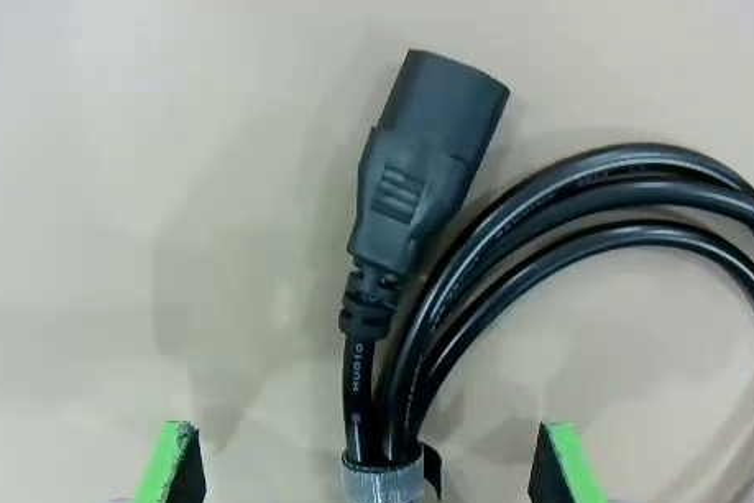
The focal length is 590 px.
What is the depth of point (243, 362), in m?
0.15
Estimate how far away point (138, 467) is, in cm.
15.9
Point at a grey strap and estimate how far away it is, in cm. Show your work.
Position in the image: (372, 489)
Edge pixels: (342, 484), (422, 479)
Size in pixels = sqrt((422 - 342)^2 + (484 - 479)^2) = 80 px
Physical size: about 1.8 cm
Distance = focal length * physical size / size in pixels = 590 * 1.8 / 80 = 13.3 cm
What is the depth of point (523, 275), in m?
0.13
